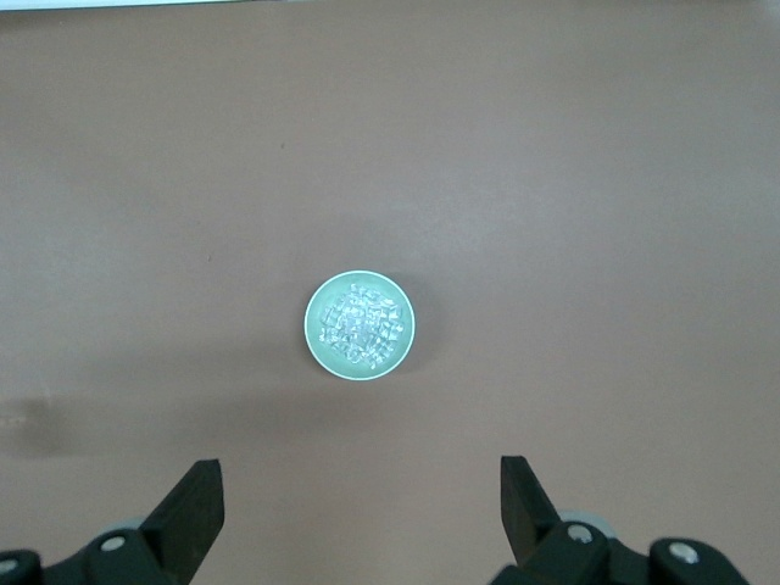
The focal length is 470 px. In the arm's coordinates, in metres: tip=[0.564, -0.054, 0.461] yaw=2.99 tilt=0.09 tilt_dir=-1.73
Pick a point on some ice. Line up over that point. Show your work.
Ice: at (361, 322)
Where the gripper would land: (381, 331)
Error right in the image ≈ -0.025 m
Error up in the image ≈ 0.012 m
Image right, in the arm's axes = (cos(yaw), sin(yaw)) = (cos(2.99), sin(2.99)) = (-0.989, 0.151)
Image up, in the arm's axes = (-sin(yaw), cos(yaw)) = (-0.151, -0.989)
Move = error right × image right + error up × image up = -0.025 × (-0.989, 0.151) + 0.012 × (-0.151, -0.989) = (0.023, -0.016) m
Goal = tip + move = (0.564, -0.054) + (0.023, -0.016) = (0.587, -0.070) m
Distance to move = √(0.023² + (-0.016)²) = 0.028 m
Lined up to begin with (within 0.02 m)? 0.028 ≥ 0.02, so no
